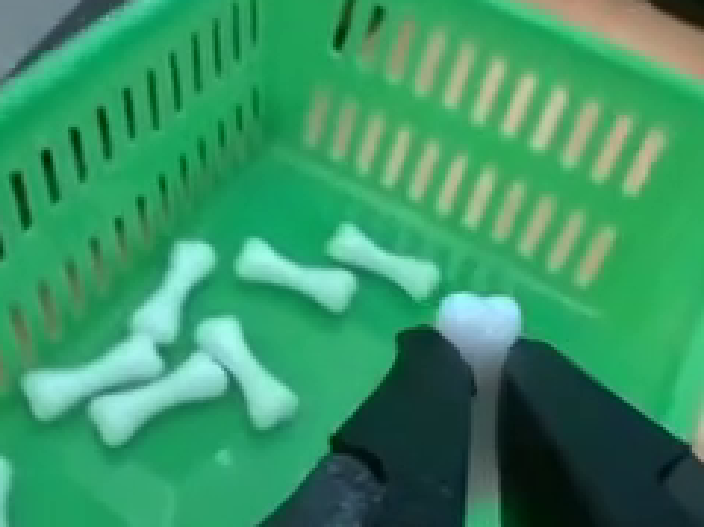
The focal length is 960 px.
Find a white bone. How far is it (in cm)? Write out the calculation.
Pixel: (222, 334)
Edge pixels: (204, 322), (281, 419)
Size in pixels = √((281 - 204)² + (419 - 322)²) = 124 px
True size ≈ 2.4 cm
Depth = focal length · true size / size in pixels = 960 · 2.4 / 124 = 18.6 cm
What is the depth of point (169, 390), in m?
0.17
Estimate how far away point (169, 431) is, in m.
0.17
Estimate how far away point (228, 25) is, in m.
0.19
